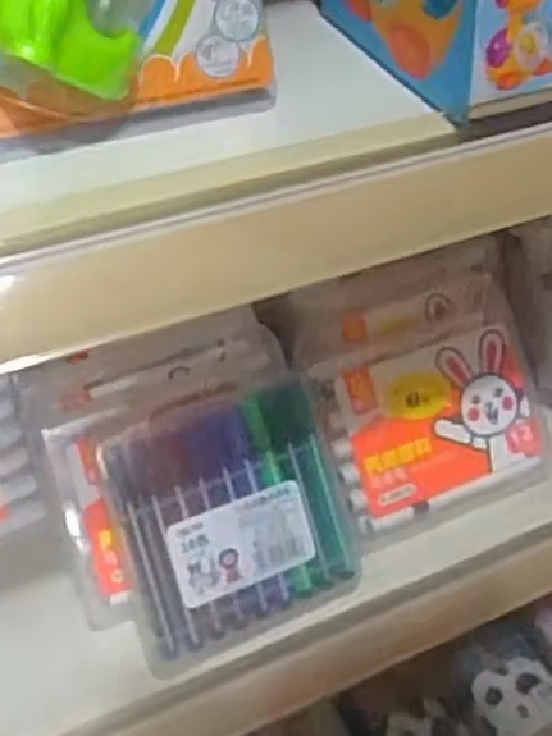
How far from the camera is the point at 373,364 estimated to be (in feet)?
2.168

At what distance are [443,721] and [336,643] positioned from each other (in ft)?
1.182

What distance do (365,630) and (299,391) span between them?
15.8cm

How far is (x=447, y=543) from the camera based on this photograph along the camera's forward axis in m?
0.667

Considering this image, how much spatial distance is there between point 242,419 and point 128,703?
17.6 centimetres

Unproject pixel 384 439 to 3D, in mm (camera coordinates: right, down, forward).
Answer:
(75, 47, 662)

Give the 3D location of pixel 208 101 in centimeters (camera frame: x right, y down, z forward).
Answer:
(-3.0, -11.6, 39.8)

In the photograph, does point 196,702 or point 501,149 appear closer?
point 501,149

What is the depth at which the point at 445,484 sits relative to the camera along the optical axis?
2.204ft

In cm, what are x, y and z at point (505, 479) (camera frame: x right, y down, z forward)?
(16.4, 7.7, 68.5)

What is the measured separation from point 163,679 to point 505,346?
0.316 metres

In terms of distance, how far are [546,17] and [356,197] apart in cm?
10.7

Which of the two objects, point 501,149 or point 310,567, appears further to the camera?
point 310,567

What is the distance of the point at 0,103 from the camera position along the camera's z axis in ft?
1.213

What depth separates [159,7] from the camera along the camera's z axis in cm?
38.0

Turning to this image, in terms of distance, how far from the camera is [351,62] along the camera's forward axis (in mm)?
457

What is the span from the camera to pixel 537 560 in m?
0.679

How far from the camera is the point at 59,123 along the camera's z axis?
1.248ft

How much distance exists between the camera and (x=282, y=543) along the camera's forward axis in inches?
24.33

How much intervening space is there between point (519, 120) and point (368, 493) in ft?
1.076
